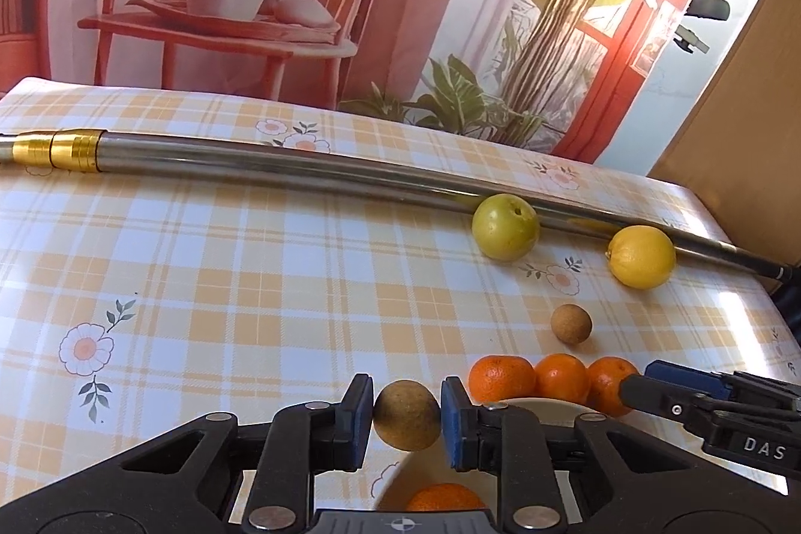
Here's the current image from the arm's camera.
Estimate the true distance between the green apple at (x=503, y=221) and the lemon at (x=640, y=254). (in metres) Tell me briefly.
The Euclidean distance from the green apple at (x=503, y=221) to the lemon at (x=640, y=254) measures 0.126 m.
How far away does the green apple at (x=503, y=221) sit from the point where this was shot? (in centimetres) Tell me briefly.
The camera is separated from the green apple at (x=503, y=221) by 29.9 cm.
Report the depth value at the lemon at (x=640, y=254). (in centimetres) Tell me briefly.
The lemon at (x=640, y=254) has a depth from the camera of 32.5 cm.
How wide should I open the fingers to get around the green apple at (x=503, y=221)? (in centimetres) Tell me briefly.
The width across the green apple at (x=503, y=221) works out to 4.7 cm.
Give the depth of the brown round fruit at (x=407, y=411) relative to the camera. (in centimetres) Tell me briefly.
The brown round fruit at (x=407, y=411) has a depth from the camera of 13.2 cm.
